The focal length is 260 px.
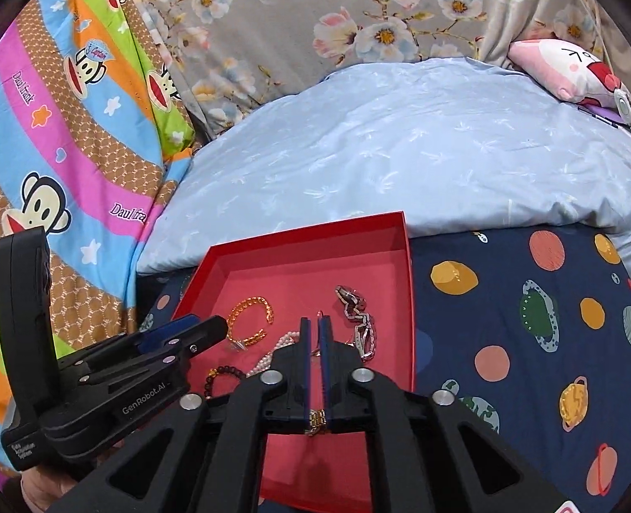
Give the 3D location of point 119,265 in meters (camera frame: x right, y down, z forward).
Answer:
(-0.396, 0.016, 0.413)

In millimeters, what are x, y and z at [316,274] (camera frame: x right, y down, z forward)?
(1, 20, 284)

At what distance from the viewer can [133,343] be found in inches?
5.81

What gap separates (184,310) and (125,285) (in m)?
0.252

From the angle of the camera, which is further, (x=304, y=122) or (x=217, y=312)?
(x=304, y=122)

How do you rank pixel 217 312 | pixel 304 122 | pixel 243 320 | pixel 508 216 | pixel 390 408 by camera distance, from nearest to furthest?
1. pixel 390 408
2. pixel 508 216
3. pixel 243 320
4. pixel 217 312
5. pixel 304 122

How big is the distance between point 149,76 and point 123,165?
42.6cm

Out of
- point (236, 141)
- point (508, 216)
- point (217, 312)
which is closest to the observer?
point (508, 216)

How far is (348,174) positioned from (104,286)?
19.65 inches

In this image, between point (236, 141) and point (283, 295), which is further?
point (236, 141)

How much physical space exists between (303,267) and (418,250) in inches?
5.06

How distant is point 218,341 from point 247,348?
0.313ft

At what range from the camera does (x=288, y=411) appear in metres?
0.067

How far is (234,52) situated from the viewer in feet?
2.386

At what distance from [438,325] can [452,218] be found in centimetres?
10.9

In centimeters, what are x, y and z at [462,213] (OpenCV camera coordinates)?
(14.9, -4.4, 22.9)

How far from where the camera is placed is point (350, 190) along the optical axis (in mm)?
316

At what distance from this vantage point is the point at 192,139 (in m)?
0.833

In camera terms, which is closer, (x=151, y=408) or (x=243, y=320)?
(x=151, y=408)

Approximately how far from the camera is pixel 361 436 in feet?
0.508

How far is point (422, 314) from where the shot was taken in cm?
20.5

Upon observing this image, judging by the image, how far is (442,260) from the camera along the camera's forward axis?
23.1 centimetres

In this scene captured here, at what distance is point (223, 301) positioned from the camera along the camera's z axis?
30.9 centimetres
